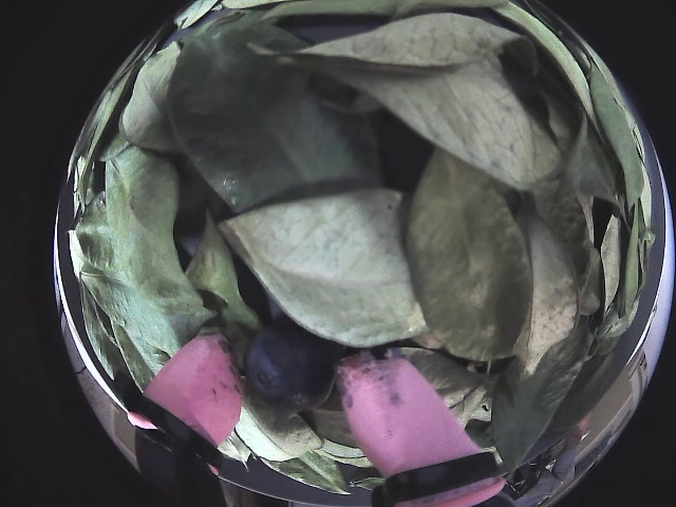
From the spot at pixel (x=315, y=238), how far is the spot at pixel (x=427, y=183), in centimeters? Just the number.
2.2
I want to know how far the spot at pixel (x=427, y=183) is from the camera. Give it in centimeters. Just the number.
10.4
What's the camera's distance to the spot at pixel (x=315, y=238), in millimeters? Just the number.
102
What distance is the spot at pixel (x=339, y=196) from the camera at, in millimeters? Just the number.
102
